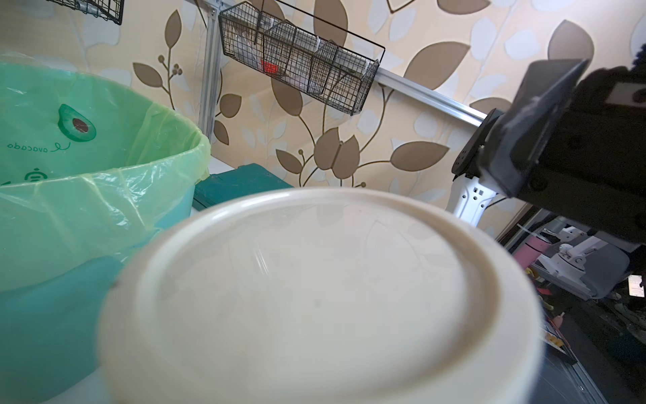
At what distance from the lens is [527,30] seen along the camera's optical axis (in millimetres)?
495

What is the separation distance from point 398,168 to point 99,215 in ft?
2.143

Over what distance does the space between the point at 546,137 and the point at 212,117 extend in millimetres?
883

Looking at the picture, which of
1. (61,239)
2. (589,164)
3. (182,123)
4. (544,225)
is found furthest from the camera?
(544,225)

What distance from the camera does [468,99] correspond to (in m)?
0.565

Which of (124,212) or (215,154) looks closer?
(124,212)

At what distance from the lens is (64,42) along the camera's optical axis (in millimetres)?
416

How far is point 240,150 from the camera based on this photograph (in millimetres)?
823

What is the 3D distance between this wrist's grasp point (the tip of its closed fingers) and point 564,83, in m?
0.150

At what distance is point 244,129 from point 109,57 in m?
0.362

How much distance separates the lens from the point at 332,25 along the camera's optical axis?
1.949 ft

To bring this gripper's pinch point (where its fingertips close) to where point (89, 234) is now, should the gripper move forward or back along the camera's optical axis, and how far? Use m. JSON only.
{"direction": "forward", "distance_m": 0.060}

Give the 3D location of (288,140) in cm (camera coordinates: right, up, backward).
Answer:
(-11.4, 19.0, -75.3)

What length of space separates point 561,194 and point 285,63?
0.583 meters

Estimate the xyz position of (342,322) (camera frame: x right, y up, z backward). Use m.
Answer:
(0.005, -0.031, -0.062)

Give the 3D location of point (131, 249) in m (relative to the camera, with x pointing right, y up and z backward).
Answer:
(-0.145, -0.034, -0.170)

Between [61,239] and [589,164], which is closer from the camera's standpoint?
[589,164]

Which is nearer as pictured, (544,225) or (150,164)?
(150,164)

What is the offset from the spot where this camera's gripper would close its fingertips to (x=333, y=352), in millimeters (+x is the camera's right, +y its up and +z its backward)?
(3, 16, 41)

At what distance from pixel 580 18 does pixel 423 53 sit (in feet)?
0.976

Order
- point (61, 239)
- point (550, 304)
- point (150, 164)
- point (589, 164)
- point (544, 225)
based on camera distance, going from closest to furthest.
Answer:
1. point (589, 164)
2. point (61, 239)
3. point (150, 164)
4. point (544, 225)
5. point (550, 304)

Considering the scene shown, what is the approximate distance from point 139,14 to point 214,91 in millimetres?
265

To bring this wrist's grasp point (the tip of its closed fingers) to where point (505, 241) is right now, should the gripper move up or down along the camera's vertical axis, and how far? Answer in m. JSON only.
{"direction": "down", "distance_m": 0.054}

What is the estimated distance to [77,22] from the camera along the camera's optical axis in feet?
1.383

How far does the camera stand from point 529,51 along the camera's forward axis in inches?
19.87

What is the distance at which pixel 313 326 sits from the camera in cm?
6.0

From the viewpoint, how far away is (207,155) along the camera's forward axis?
0.248 meters
